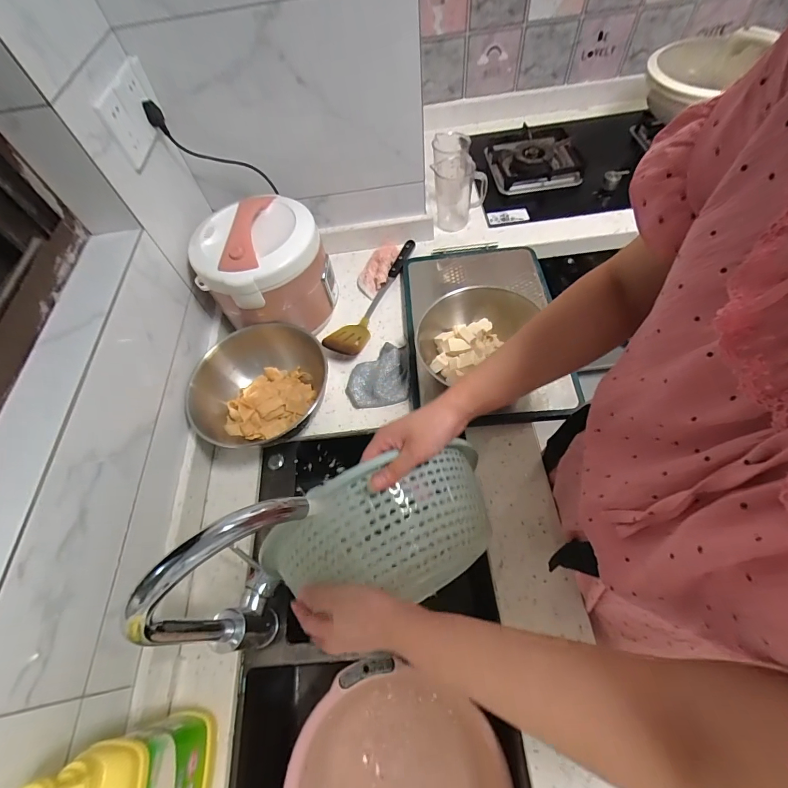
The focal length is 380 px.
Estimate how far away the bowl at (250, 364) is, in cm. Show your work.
Edges: (189, 383), (326, 383)
Actual size ≈ 24.6 cm
Size in the image = 326 − 189 = 137 px
Distance from the camera = focal length × actual size / size in the image = 380 × 24.6 / 137 = 68.2 cm
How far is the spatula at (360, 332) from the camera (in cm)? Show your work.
Edges: (415, 243), (326, 348)
Actual size ≈ 29.8 cm
Size in the image = √((415 − 326)² + (348 − 243)²) = 138 px
Distance from the camera = focal length × actual size / size in the image = 380 × 29.8 / 138 = 82.1 cm
